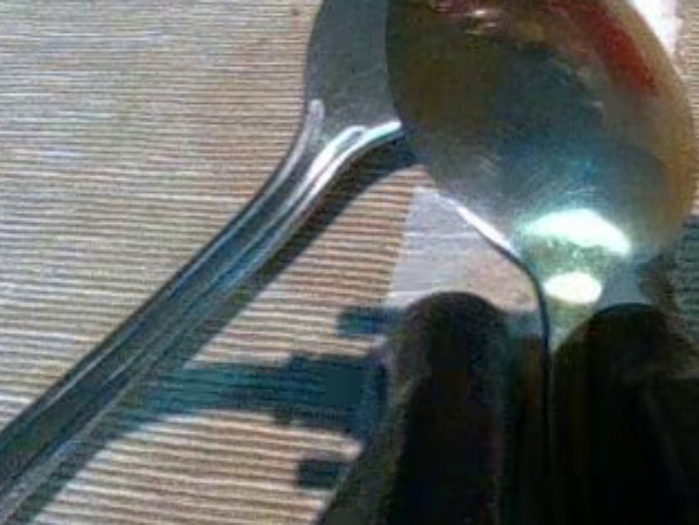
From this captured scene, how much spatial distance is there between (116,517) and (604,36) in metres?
0.081

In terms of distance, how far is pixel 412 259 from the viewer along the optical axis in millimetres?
116

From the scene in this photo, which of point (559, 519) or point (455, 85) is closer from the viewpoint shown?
point (559, 519)

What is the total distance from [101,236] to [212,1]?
1.97 inches

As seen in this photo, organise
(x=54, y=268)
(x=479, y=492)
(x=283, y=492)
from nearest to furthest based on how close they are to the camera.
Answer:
(x=479, y=492) < (x=283, y=492) < (x=54, y=268)

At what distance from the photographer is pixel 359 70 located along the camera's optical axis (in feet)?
0.394

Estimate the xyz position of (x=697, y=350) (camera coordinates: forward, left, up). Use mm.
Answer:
(83, -33, -8)

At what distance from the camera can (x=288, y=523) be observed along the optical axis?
0.100 metres

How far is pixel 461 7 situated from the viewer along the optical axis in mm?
110

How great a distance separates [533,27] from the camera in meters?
0.108

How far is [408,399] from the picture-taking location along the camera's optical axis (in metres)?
0.079

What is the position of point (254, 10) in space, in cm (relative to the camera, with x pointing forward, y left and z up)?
(15.2, 1.5, 4.2)

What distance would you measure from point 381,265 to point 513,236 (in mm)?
20

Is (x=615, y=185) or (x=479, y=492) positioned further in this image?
(x=615, y=185)

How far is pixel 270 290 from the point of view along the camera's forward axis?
118 millimetres

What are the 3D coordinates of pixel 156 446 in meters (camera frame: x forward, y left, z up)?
(0.109, 0.022, -0.022)

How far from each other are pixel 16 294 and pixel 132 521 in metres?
0.038

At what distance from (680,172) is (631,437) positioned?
0.047 meters

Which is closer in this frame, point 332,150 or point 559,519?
point 559,519

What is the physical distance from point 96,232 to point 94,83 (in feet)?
0.103

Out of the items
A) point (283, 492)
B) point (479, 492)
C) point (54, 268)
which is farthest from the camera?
point (54, 268)

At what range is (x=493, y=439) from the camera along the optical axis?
0.233ft

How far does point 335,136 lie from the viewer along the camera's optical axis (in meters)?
0.123
